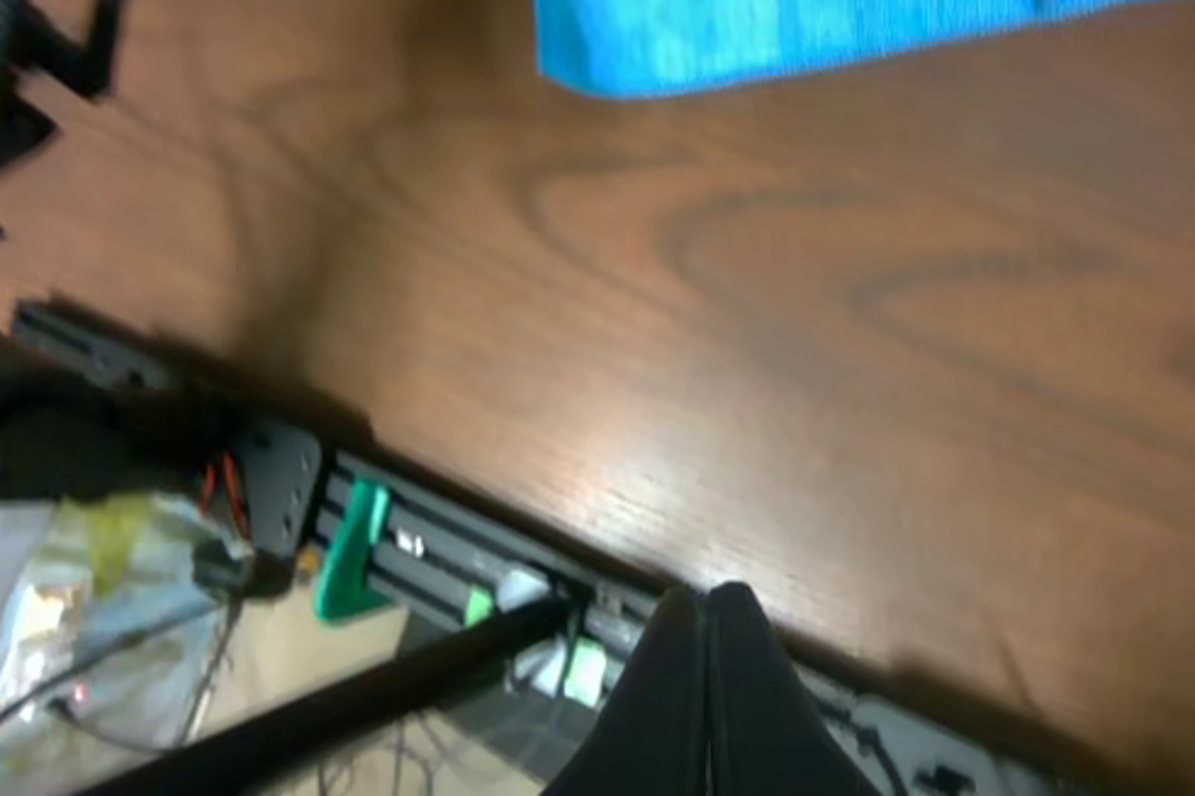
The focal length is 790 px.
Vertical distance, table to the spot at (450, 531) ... 0.019 meters
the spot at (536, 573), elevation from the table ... 0.020 meters
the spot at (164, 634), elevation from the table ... 0.020 meters
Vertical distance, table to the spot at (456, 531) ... 0.018 meters
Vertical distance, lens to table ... 0.361 meters
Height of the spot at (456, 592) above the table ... 0.016 meters
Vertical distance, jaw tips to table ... 0.269 meters
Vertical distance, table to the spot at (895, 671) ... 0.000 meters
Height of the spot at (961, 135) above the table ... 0.000 meters
